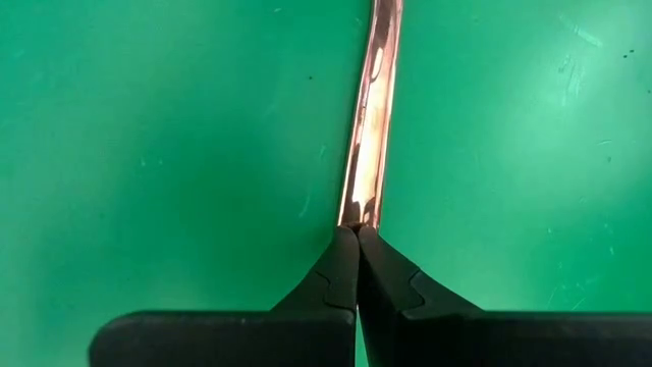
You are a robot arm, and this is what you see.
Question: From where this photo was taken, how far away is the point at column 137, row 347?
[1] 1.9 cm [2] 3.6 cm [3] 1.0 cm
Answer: 2

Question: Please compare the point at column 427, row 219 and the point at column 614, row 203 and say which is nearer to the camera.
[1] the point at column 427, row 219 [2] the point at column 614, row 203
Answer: 1

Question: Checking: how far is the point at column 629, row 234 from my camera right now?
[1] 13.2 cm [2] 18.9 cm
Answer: 1

